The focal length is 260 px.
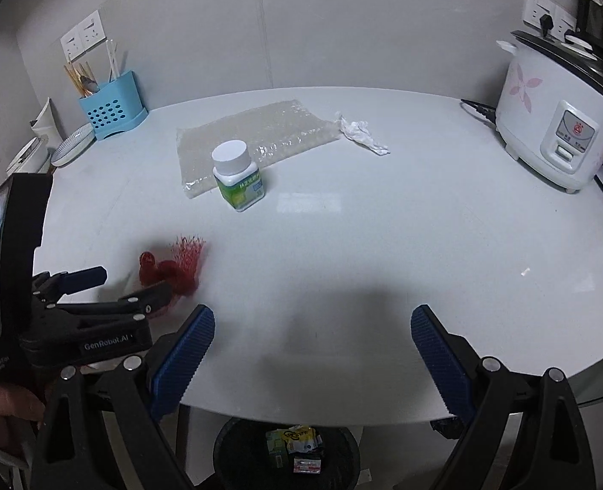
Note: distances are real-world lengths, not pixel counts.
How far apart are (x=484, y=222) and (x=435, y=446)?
38.18 inches

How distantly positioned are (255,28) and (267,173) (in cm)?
32.2

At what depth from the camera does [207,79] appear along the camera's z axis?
1.499 feet

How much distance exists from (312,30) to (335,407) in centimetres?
55.0

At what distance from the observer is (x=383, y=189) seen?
28.6 cm

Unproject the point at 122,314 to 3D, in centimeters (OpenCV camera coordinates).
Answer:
(-10.3, 4.0, 12.2)

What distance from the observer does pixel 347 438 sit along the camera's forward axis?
392mm

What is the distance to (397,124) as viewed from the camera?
0.368 metres

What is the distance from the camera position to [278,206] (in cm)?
28.4

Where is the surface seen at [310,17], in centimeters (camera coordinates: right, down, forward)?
(0.9, -40.8, 33.9)

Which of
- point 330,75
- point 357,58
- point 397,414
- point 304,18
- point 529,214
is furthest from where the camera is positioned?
point 330,75

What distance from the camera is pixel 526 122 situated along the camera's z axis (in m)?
0.248

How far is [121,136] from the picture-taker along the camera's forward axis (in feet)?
1.523

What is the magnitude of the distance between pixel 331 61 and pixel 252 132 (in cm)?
23.1

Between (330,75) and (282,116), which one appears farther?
(330,75)

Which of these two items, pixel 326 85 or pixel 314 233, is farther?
pixel 326 85

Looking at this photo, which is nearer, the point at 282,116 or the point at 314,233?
the point at 314,233

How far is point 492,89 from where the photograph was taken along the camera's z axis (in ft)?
1.254

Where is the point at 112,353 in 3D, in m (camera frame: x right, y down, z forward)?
(-0.107, 0.061, 0.110)

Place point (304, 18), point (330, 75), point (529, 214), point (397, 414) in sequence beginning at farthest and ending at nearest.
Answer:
point (330, 75), point (304, 18), point (529, 214), point (397, 414)

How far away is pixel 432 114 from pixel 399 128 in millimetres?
101

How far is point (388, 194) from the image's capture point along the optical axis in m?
0.281

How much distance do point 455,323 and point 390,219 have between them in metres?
0.124
